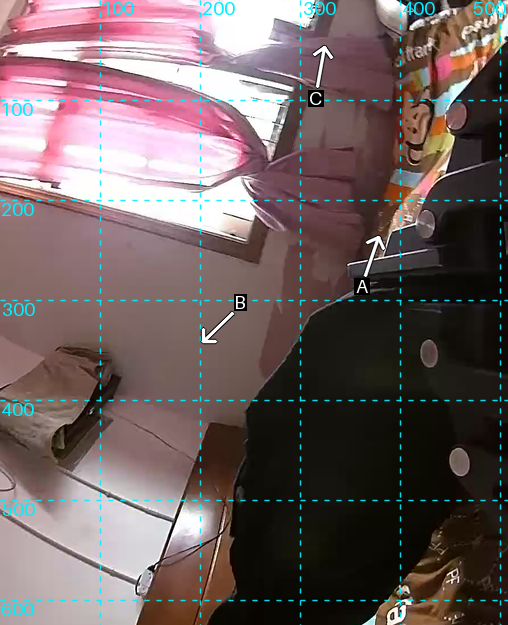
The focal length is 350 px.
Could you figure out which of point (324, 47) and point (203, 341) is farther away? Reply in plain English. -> Between point (203, 341) and point (324, 47), the one that lies farther from the camera is point (203, 341).
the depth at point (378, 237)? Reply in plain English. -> The distance from the camera to point (378, 237) is 1.29 metres.
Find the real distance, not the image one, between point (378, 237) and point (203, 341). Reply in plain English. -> The 3D distance between point (378, 237) and point (203, 341) comes to 0.97 metres.
